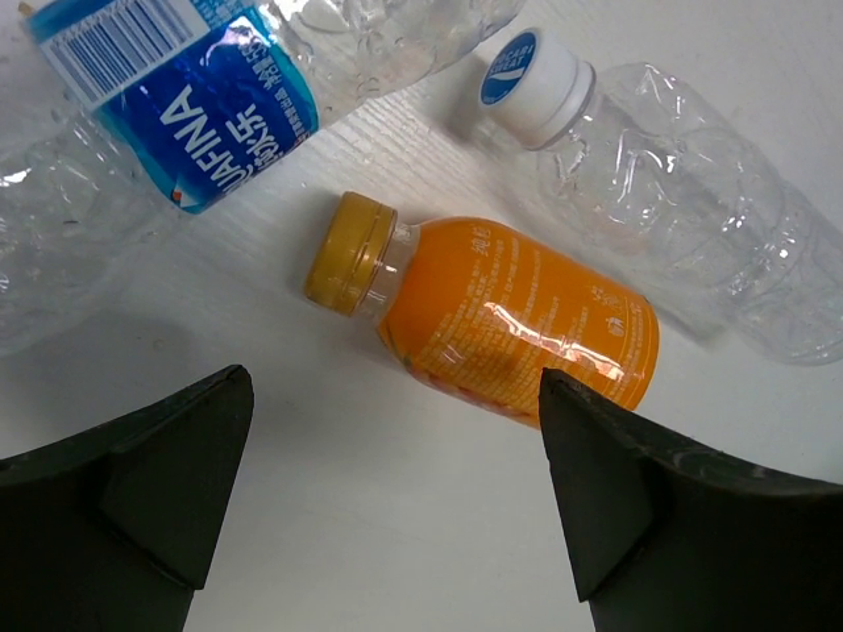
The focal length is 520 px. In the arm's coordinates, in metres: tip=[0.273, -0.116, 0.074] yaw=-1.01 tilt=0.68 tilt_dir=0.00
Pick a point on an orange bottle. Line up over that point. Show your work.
Orange bottle: at (514, 320)
Spot straight below the gripper: (335, 314)
Error right in the image ~ 0.040 m
Error up in the image ~ 0.013 m
Image right, in the arm's axes = (cos(yaw), sin(yaw)) = (cos(-1.01), sin(-1.01)) = (0.532, -0.847)
Image up, in the arm's axes = (-sin(yaw), cos(yaw)) = (0.847, 0.532)
Move = error right * image right + error up * image up = 0.040 * (0.532, -0.847) + 0.013 * (0.847, 0.532) = (0.032, -0.027) m
Target = tip + move = (0.273, -0.116) + (0.032, -0.027) = (0.305, -0.143) m
Length of the move = sqrt(0.032**2 + (-0.027)**2) = 0.042 m
Lined up before the move (within 0.02 m)? 0.042 >= 0.02, so no
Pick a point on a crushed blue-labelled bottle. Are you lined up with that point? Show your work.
Crushed blue-labelled bottle: at (211, 119)
Spot straight below the gripper: (335, 314)
Error right in the image ~ -0.041 m
Error up in the image ~ 0.070 m
Image right, in the arm's axes = (cos(yaw), sin(yaw)) = (cos(-1.01), sin(-1.01)) = (0.532, -0.847)
Image up, in the arm's axes = (-sin(yaw), cos(yaw)) = (0.847, 0.532)
Move = error right * image right + error up * image up = -0.041 * (0.532, -0.847) + 0.070 * (0.847, 0.532) = (0.037, 0.072) m
Target = tip + move = (0.273, -0.116) + (0.037, 0.072) = (0.310, -0.044) m
Length of the move = sqrt(0.037**2 + 0.072**2) = 0.081 m
Lined up (within 0.02 m)? 0.081 >= 0.02, so no
